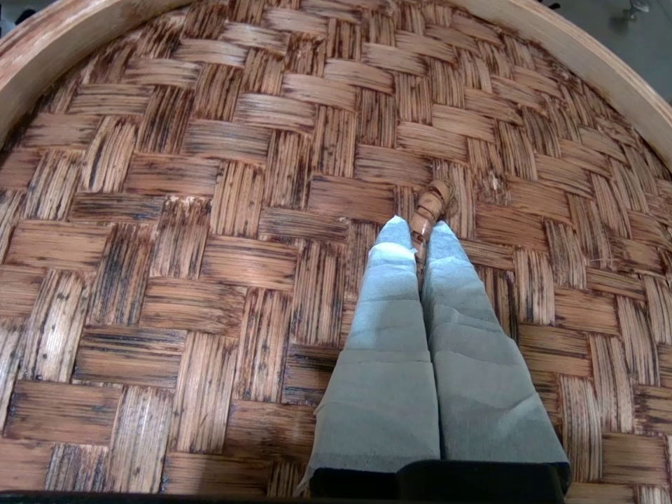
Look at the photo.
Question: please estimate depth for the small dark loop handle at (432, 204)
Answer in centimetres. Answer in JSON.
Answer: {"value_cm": 13.9}

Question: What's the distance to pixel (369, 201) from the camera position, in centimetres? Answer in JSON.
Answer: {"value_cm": 13.8}

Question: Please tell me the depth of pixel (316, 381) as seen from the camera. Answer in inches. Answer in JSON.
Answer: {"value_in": 4.6}

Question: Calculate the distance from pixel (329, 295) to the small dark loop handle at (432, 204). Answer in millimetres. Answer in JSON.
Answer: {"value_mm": 44}

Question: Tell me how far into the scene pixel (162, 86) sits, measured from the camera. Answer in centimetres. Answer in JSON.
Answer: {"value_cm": 15.0}

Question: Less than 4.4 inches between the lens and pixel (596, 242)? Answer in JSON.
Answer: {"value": false}

